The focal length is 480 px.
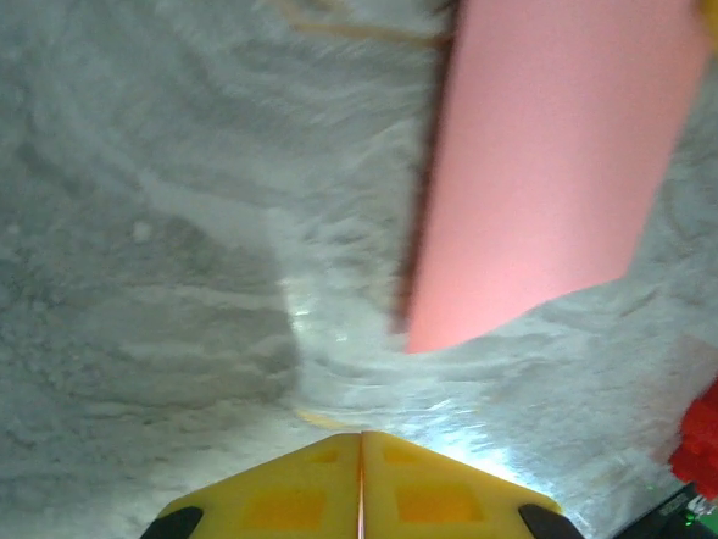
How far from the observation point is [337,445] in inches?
3.22

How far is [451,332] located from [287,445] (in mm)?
47

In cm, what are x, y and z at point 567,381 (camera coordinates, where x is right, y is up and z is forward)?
(7.5, -4.0, 17.1)

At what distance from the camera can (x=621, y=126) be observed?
0.399 feet

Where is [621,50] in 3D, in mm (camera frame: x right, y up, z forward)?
(59, 50, 109)

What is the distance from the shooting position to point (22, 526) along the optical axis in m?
0.075

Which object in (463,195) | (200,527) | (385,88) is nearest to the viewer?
(200,527)

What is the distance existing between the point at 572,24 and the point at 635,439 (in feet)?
0.776

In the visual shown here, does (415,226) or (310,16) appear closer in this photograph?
(310,16)

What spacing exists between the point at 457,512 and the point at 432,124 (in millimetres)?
65

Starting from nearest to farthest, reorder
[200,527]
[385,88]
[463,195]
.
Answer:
[200,527] → [385,88] → [463,195]

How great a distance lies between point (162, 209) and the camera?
67 mm

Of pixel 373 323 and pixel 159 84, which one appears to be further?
pixel 373 323

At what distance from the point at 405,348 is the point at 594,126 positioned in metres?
0.070

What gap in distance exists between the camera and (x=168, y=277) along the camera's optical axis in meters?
0.072

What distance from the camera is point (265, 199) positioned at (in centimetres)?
7.6

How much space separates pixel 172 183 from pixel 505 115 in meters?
0.066

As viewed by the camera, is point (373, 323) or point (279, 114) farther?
point (373, 323)

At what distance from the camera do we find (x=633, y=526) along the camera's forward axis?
351 mm

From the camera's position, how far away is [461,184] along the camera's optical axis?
98 millimetres

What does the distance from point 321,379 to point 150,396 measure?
34 mm

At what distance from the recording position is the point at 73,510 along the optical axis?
0.079 meters

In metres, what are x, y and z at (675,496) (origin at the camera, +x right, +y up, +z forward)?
(0.261, -0.187, 0.389)
